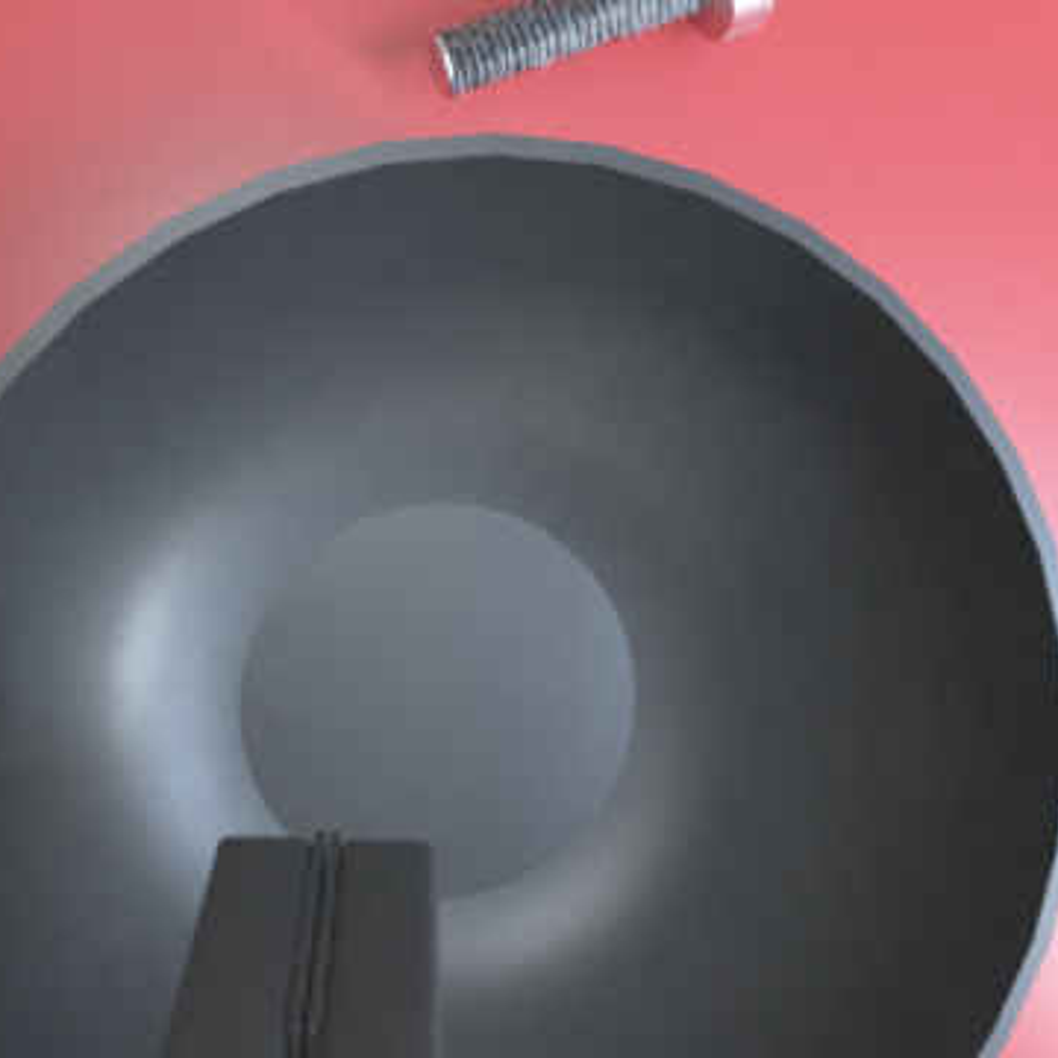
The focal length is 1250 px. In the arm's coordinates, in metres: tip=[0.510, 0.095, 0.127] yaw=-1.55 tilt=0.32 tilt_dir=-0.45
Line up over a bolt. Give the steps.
Bolt: at (568, 33)
Where the gripper would land: (301, 774)
Offset right in the picture ≈ 0.043 m
Offset up in the picture ≈ 0.132 m
Picture right, in the arm's axes = (cos(yaw), sin(yaw)) = (cos(-1.55), sin(-1.55)) = (0.021, -1.000)
Picture up, in the arm's axes = (-sin(yaw), cos(yaw)) = (1.000, 0.021)
Move = offset right · picture right + offset up · picture up = 0.043 · (0.021, -1.000) + 0.132 · (1.000, 0.021) = (0.133, -0.040) m
Goal = tip + move = (0.510, 0.095) + (0.133, -0.040) = (0.643, 0.055) m
Length of the move = √(0.133² + (-0.040)²) = 0.139 m
Lined up to begin with (within 0.02 m)? 0.139 ≥ 0.02, so no
